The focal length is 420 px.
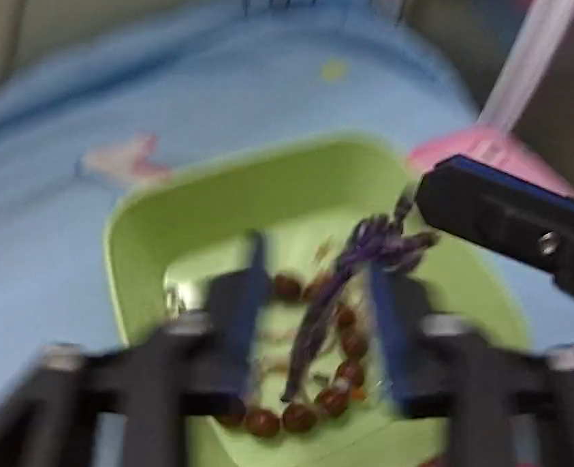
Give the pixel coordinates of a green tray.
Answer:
(146, 234)

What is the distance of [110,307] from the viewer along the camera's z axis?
228 millimetres

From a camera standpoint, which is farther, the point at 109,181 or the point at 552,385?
the point at 109,181

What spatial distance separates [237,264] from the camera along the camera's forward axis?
247 mm

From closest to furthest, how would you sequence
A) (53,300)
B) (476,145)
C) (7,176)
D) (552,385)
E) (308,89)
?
(552,385), (53,300), (7,176), (476,145), (308,89)

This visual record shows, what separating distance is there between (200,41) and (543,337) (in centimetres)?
35.5

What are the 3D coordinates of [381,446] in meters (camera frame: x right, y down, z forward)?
(0.044, 0.108, 0.187)

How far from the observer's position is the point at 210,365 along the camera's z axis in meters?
0.08

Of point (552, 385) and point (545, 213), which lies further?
point (545, 213)

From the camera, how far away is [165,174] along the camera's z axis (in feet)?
0.92

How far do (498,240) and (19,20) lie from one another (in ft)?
1.16

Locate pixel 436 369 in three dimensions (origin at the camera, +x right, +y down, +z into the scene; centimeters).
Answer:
(2.7, 2.7, 7.4)

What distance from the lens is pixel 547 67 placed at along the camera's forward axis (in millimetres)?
326

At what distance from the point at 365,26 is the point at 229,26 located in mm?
134

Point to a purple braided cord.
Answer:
(363, 255)

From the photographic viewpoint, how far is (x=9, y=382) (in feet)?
0.64

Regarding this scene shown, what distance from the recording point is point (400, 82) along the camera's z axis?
35.9cm

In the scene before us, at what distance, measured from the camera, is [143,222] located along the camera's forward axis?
0.21 m

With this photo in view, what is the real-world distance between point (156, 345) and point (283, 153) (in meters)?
0.17
